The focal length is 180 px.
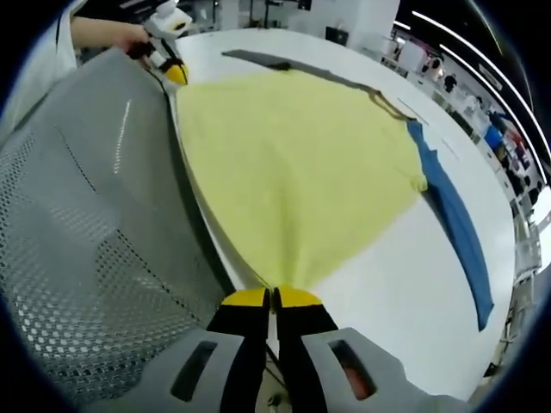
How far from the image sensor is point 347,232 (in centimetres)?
14.6

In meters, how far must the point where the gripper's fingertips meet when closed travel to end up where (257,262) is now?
0.026

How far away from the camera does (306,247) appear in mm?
138

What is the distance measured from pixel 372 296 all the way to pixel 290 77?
39.0cm

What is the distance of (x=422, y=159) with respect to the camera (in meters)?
0.217

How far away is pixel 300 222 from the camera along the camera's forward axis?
14.9 cm

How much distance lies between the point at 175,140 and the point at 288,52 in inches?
21.55

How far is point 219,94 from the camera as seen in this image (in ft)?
0.821

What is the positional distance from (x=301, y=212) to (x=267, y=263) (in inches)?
2.04

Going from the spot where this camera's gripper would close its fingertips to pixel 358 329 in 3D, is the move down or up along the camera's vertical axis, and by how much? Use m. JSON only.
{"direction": "down", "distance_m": 0.040}

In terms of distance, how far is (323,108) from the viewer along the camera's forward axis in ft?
0.808

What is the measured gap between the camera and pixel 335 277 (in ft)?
0.422

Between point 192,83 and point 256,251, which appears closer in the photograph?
point 256,251

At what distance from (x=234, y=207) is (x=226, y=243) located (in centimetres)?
3.2

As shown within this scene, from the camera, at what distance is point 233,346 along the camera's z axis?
5.2 centimetres

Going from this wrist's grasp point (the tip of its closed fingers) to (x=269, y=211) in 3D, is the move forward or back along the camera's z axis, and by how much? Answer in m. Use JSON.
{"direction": "forward", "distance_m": 0.025}

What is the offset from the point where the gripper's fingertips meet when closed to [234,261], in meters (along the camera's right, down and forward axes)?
(-0.039, -0.014, 0.002)

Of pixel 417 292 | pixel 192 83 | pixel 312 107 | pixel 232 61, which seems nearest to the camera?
pixel 417 292

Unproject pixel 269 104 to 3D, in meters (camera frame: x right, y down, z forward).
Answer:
(-0.004, -0.150, 0.236)

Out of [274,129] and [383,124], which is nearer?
[274,129]

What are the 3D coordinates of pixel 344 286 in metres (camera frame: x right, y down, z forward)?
(0.057, 0.062, 0.125)

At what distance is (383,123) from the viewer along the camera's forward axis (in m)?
0.253

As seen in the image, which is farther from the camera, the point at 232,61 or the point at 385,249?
the point at 232,61

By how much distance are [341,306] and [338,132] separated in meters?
0.207

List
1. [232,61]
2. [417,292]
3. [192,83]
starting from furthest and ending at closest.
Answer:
[232,61], [192,83], [417,292]

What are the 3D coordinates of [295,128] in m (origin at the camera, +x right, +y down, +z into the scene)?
(0.029, -0.098, 0.212)

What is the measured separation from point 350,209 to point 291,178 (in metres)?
0.063
